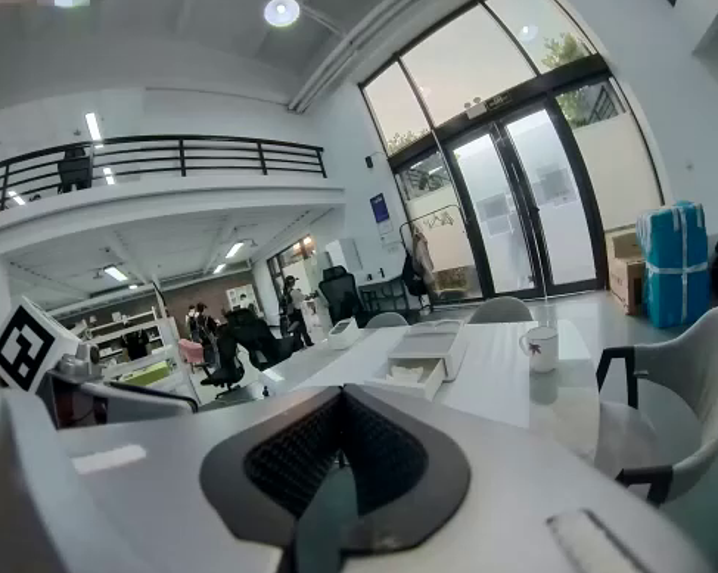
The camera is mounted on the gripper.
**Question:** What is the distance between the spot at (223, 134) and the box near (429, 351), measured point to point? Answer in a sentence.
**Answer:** I'd say 13.3 ft.

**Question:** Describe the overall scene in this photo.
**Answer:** This is a bright, high-ceilinged indoor workspace with white tables, grey chairs and tall glass doors. A mezzanine with a black railing runs along the upper left, and a few people are in the background near office chairs. A mug and a small white box with an open drawer sit on the table, with a dark gripper in the foreground.

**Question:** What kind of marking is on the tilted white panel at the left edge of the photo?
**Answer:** It has a black-and-white square marker pattern, like a fiducial tag.

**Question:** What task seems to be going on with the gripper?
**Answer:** The gripper is held over a table facing a small white box with an open drawer, but it's unclear exactly what it is about to do.

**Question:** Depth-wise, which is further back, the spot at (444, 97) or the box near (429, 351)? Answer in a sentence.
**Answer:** The spot at (444, 97) is further.

